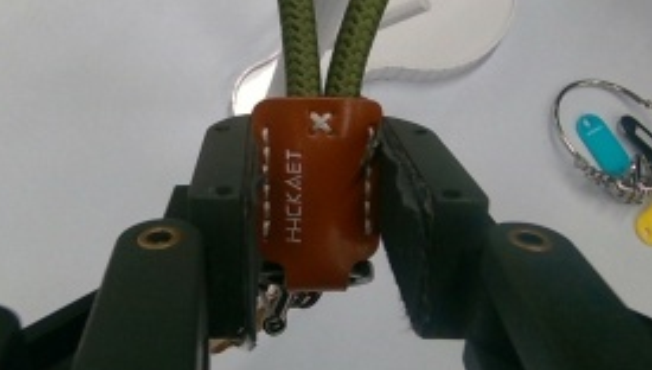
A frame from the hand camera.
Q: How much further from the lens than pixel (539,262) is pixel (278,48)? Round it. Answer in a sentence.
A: The distance from the camera to pixel (278,48) exceeds that to pixel (539,262) by 25 cm.
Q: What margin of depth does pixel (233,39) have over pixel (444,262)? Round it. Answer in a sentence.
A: The offset in depth of pixel (233,39) relative to pixel (444,262) is 24 cm.
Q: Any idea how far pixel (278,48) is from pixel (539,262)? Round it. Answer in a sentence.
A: The distance separating pixel (278,48) and pixel (539,262) is roughly 28 cm.
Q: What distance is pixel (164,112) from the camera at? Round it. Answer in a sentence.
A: From the viewpoint of this photo, pixel (164,112) is 30 cm away.
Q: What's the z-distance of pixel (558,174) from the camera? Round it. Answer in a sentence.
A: The camera sees pixel (558,174) at a depth of 36 cm.
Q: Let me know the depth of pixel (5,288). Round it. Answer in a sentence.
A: The camera is separated from pixel (5,288) by 25 cm.
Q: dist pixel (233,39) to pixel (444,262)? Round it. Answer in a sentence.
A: Measured point to point, pixel (233,39) and pixel (444,262) are 27 cm apart.
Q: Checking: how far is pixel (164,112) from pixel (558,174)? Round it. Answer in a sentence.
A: Going straight from pixel (164,112) to pixel (558,174) covers 26 cm.
